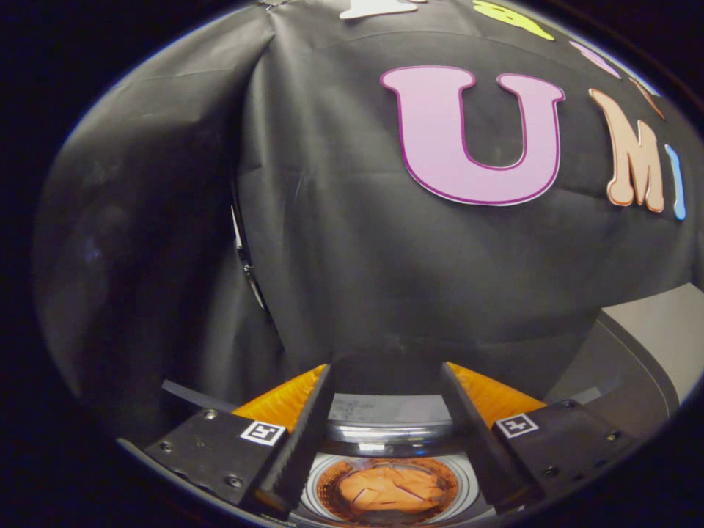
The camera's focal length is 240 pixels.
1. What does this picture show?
A fisheye view past two gripper fingers toward a black cloth backdrop decorated with colourful cut-out letters, with a round orange-brown picture or item at the bottom.
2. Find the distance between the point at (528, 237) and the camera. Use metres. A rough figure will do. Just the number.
0.27
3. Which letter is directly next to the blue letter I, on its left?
The orange letter M is just to the left of the blue I.
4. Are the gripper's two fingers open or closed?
Open
